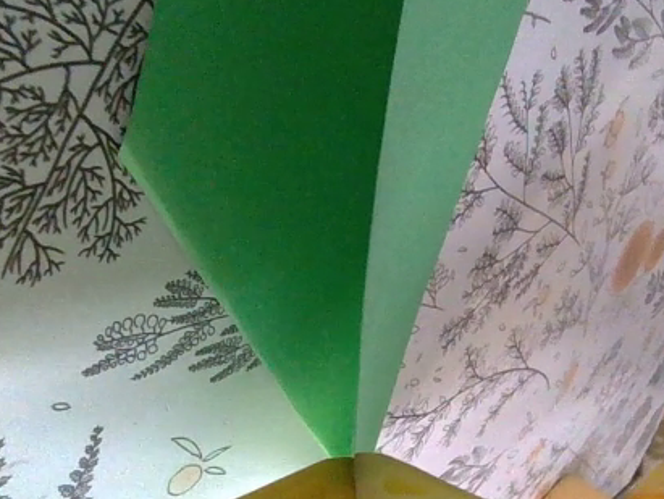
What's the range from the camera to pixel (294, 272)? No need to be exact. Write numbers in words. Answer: ten centimetres
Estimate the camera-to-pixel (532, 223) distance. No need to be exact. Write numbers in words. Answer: twenty-one centimetres
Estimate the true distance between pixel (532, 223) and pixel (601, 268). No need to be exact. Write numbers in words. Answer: nine centimetres
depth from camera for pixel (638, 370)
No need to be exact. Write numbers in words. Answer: forty-four centimetres
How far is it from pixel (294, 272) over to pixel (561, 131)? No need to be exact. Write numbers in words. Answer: thirteen centimetres
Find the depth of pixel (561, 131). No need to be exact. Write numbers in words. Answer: twenty centimetres
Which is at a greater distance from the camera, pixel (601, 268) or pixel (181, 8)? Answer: pixel (601, 268)
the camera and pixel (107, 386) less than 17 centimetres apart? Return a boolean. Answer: true
